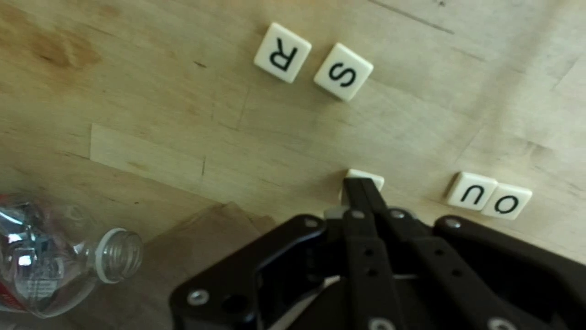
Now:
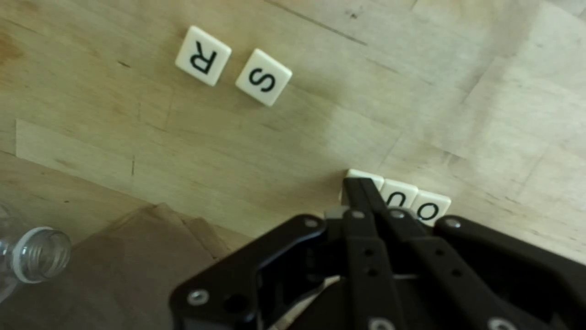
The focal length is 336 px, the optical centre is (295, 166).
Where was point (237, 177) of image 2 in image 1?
[307, 174]
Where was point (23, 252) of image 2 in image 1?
[104, 253]
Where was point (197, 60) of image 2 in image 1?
[276, 58]
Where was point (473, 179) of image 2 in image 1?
[556, 170]
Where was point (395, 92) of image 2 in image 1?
[480, 82]
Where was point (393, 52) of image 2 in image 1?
[481, 39]
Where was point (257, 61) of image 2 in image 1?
[338, 55]
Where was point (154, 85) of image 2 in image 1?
[229, 84]
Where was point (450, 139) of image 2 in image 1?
[535, 128]
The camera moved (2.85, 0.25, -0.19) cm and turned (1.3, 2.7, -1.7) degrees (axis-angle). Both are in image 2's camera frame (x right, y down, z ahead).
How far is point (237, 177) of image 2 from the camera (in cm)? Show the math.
In image 1: (307, 174)
Lens distortion: small
Without the rotation = (307, 174) rotated by (-1.3, -2.7, 1.7) degrees = (291, 182)
Parallax in x = 291 − 237 = 54 px
Pixels from centre = 291 − 295 = -4 px
Depth = (focal length × move right − pixels from centre × move ahead) ÷ parallax = (336 × 2.85 − (-4) × (-0.19)) ÷ 54 = (957.6 − 0.76) ÷ 54 = 956.84 ÷ 54 = 17.7 cm
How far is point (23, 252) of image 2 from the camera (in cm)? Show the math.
In image 1: (104, 253)
Lens distortion: small
Without the rotation = (104, 253) rotated by (-1.3, -2.7, 1.7) degrees = (78, 258)
Parallax in x = 78 − 23 = 55 px
Pixels from centre = 78 − 295 = -217 px
Depth = (focal length × move right − pixels from centre × move ahead) ÷ parallax = (336 × 2.85 − (-217) × (-0.19)) ÷ 55 = (957.6 − 41.23) ÷ 55 = 916.37 ÷ 55 = 16.7 cm
